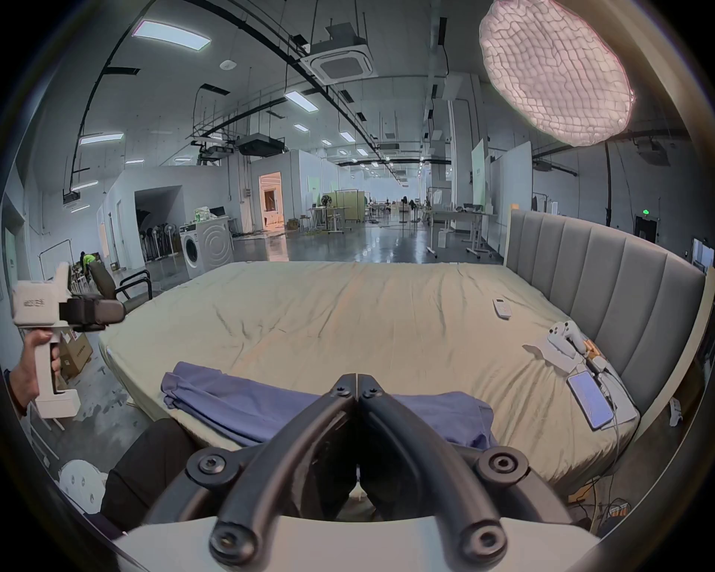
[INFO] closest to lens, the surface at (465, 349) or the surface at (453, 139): the surface at (465, 349)
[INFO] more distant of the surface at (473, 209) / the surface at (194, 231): the surface at (473, 209)
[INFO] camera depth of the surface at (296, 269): 3.9 feet
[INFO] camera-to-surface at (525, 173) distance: 6.3 feet
